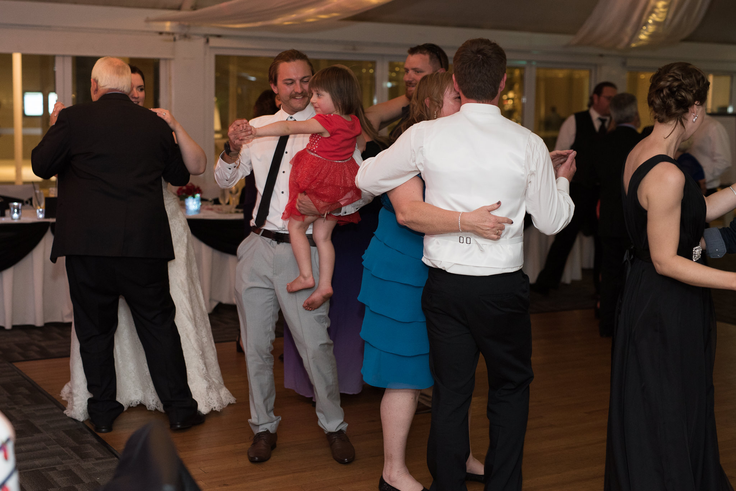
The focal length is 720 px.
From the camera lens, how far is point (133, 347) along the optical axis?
11.8 feet

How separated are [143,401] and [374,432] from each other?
1205 millimetres

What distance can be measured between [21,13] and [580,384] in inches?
228

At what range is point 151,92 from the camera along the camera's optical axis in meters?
7.41

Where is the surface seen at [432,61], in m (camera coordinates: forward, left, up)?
(3.47, -0.31, 0.89)

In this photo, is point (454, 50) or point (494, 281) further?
point (454, 50)

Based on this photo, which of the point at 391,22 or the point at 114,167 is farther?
the point at 391,22

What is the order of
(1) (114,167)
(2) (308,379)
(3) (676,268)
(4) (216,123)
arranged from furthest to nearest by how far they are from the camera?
(4) (216,123) > (2) (308,379) > (1) (114,167) > (3) (676,268)

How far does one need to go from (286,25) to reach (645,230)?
5.29 meters

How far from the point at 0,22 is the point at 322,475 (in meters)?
5.59

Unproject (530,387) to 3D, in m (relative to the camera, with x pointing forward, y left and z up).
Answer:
(4.14, -0.93, -0.81)

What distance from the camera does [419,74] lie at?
11.3 ft

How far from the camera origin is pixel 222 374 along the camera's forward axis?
14.2ft

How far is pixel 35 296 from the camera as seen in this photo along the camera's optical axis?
5.29 m

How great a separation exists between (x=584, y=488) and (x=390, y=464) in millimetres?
773

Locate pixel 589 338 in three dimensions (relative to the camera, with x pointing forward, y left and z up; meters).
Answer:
(5.20, -1.60, -0.67)

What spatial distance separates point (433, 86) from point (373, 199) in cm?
101

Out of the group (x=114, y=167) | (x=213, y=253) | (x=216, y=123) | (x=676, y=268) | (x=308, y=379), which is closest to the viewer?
(x=676, y=268)

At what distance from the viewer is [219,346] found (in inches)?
195

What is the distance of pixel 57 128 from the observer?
9.82ft

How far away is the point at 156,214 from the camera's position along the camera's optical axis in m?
3.18

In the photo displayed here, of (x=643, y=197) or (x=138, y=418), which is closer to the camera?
(x=643, y=197)

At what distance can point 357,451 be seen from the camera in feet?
10.4
